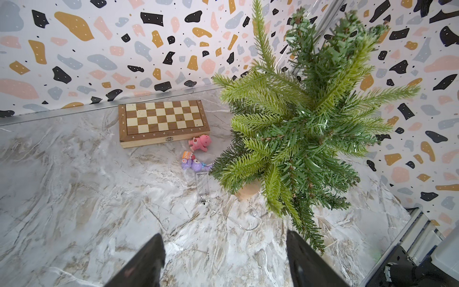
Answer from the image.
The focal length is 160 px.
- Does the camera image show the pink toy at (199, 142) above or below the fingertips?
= Above.
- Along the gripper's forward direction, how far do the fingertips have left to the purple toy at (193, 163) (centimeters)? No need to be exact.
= 30
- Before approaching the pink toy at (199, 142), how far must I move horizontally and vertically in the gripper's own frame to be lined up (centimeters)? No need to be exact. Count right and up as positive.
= -8, -11
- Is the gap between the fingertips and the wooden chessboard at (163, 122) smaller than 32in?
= Yes.
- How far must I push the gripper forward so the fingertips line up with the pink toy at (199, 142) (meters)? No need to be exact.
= 0.36
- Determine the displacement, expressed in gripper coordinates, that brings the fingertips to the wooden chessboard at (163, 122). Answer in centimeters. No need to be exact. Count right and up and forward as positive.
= -18, -5, 38
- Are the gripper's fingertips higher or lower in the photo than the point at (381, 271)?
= Higher.
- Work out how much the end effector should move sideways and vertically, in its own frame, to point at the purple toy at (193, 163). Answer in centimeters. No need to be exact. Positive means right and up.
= -9, -14
